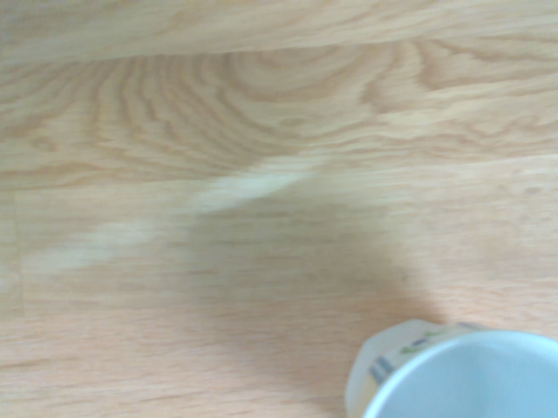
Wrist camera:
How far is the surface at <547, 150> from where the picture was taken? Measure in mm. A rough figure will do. 225 mm
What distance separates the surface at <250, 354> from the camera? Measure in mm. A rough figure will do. 220 mm
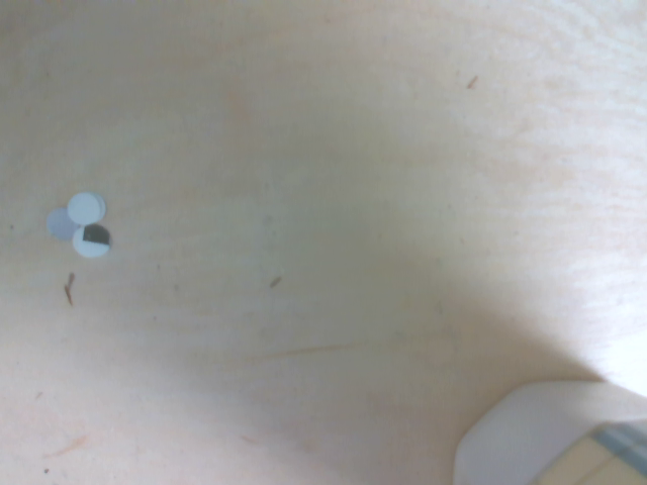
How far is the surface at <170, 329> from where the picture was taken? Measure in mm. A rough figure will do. 159 mm
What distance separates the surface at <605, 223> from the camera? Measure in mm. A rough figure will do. 160 mm
